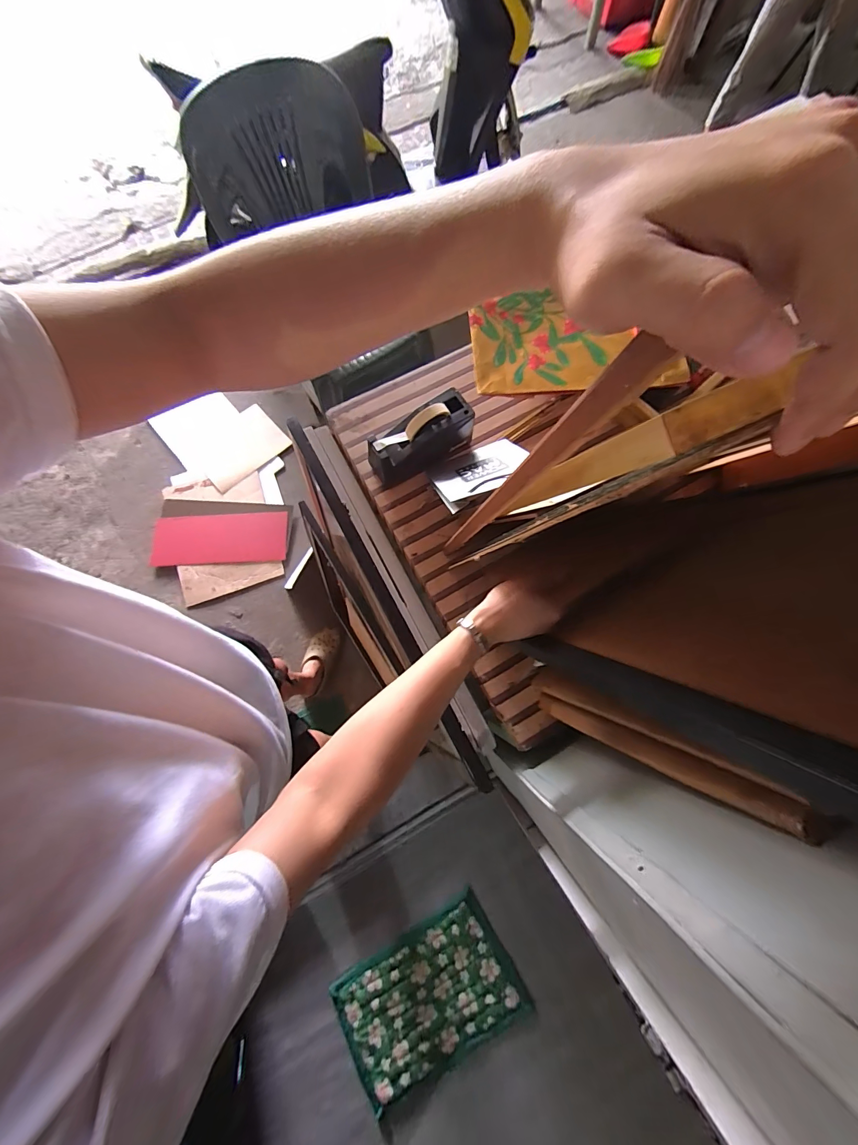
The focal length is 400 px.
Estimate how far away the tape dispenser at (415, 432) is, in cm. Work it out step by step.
Endpoints: (372, 471), (472, 409)
Physical span ≈ 22.1 cm
Span in the image = √((472 - 372)² + (471 - 409)²) = 118 px
Depth = focal length · physical span / span in the image = 400 · 22.1 / 118 = 74.9 cm
